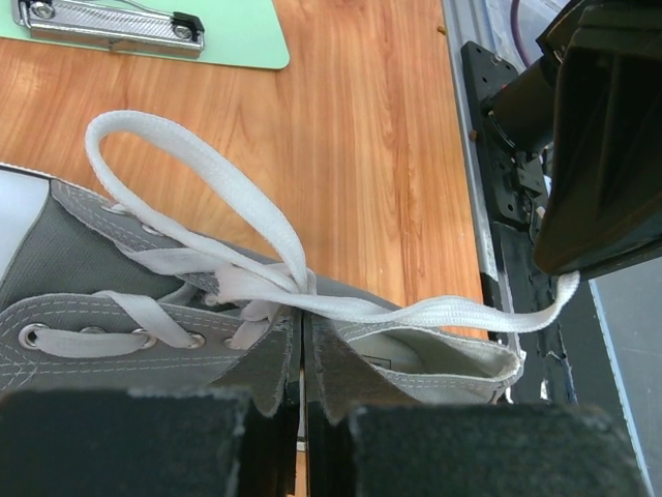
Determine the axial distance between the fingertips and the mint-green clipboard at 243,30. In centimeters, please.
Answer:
22.2 cm more.
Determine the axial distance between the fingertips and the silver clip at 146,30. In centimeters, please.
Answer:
17.8 cm more.
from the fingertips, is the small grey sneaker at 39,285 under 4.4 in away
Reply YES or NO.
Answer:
YES
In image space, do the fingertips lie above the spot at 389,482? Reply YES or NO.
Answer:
YES.
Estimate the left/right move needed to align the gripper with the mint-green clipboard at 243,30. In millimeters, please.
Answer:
Should be 42 mm left.
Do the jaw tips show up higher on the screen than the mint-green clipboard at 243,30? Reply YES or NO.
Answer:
NO.
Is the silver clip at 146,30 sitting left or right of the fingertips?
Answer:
Pretty sure it's left.
